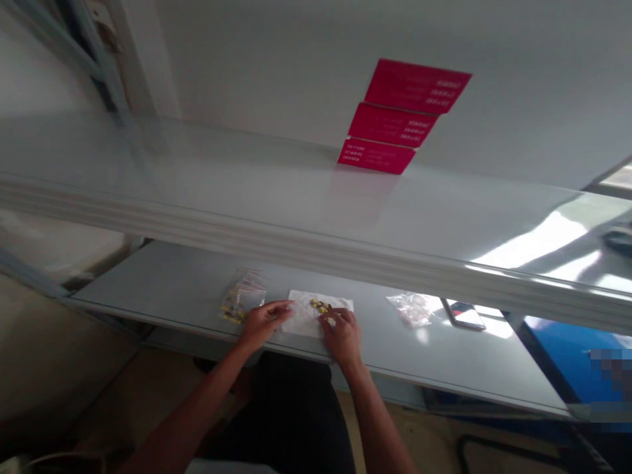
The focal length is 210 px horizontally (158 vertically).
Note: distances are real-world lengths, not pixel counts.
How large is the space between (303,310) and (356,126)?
20.01 inches

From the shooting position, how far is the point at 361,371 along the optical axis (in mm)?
397

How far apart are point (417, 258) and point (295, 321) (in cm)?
42.9

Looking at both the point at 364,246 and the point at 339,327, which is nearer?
the point at 364,246

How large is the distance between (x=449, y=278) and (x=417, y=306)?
508 millimetres

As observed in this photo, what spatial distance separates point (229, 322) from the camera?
1.500ft

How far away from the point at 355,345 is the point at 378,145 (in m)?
0.48

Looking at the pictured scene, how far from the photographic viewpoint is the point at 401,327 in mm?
548

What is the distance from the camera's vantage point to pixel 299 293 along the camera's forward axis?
56.5cm

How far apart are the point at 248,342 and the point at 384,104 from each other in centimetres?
53.5

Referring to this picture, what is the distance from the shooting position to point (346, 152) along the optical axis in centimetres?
32.9

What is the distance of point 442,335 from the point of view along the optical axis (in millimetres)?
556

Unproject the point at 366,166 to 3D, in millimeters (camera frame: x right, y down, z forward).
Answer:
(78, -147, 340)

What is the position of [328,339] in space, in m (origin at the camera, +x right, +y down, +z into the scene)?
(0.025, 0.291, 0.448)

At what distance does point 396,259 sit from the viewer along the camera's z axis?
0.540 feet

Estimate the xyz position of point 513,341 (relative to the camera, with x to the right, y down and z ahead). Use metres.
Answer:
(0.510, 0.363, 0.587)

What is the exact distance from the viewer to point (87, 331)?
1.851 ft

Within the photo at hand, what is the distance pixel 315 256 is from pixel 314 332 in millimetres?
412

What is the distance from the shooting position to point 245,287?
0.53 metres
